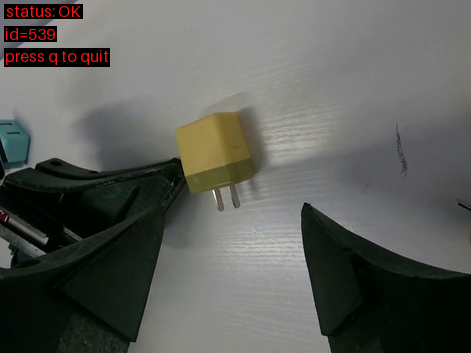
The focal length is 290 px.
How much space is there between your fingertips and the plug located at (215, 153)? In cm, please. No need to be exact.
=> 4 cm
